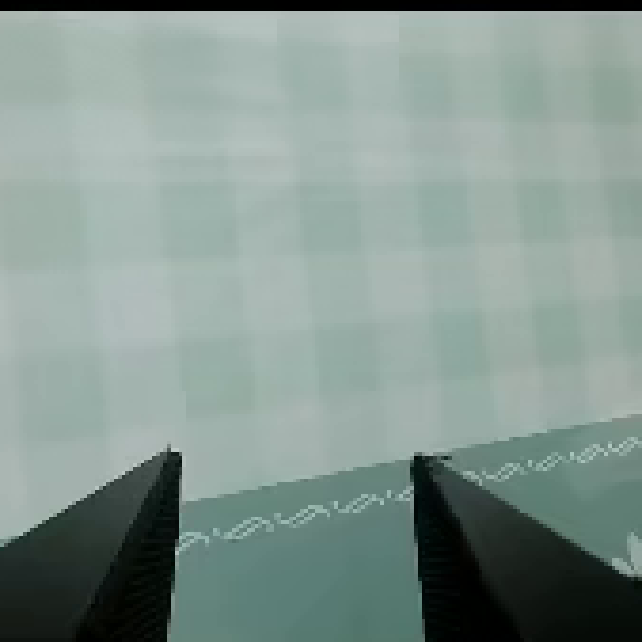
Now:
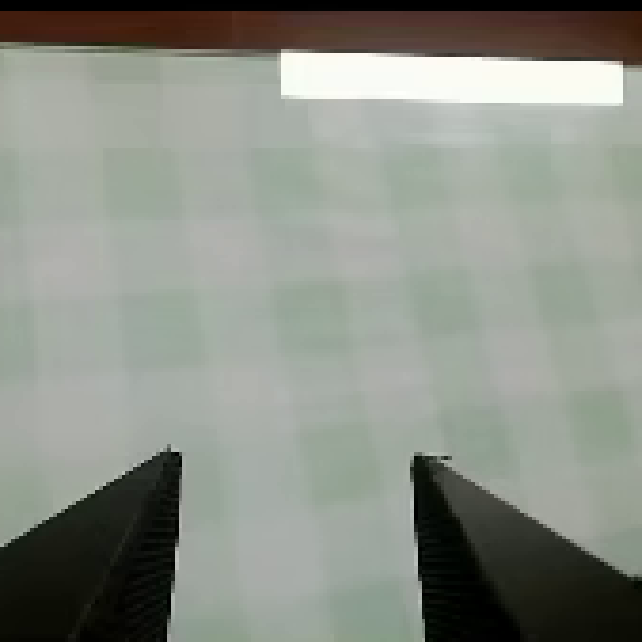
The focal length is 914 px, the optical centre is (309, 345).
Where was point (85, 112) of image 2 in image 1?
out of view
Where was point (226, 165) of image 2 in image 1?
out of view
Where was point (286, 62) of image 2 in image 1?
out of view
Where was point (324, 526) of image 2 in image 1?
[176, 277]
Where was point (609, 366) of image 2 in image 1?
[459, 158]
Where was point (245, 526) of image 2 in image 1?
[98, 268]
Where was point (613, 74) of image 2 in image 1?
out of view
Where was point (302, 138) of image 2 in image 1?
out of view
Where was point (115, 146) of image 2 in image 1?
out of view
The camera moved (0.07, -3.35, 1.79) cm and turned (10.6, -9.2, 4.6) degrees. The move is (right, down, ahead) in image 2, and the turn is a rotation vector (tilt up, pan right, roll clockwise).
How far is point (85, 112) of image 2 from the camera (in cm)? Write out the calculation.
Match in image 1: out of view, so can't triangulate
Depth by eye ≈ 45.6 cm
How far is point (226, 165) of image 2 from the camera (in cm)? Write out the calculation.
Match in image 1: out of view, so can't triangulate
Depth by eye ≈ 47.3 cm
